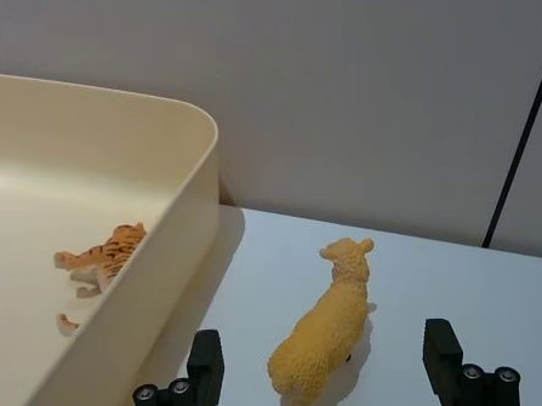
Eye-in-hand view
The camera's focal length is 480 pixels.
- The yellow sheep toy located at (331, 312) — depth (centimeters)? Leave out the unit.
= 21.0
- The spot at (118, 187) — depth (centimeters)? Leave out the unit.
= 35.8
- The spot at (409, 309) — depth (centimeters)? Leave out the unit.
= 27.8
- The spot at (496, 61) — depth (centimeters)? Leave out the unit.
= 24.6
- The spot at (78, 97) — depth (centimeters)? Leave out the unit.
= 33.4
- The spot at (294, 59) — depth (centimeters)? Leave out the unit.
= 28.1
